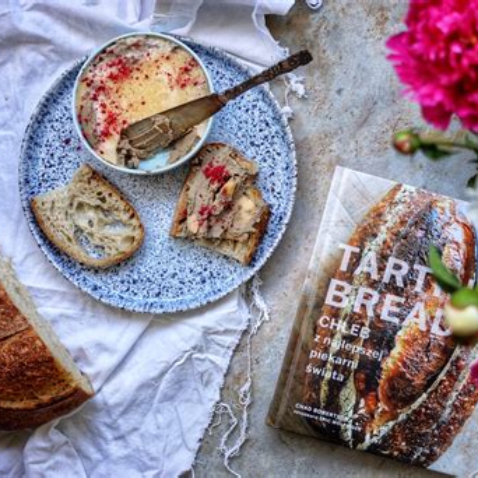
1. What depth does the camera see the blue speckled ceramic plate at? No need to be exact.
Looks like 1.2 m.
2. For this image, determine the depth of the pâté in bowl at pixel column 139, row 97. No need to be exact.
1.2 m.
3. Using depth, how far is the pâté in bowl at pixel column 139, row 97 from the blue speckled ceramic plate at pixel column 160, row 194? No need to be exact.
The distance is about 0.1 m.
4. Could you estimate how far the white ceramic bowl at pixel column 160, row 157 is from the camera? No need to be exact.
About 1.2 m.
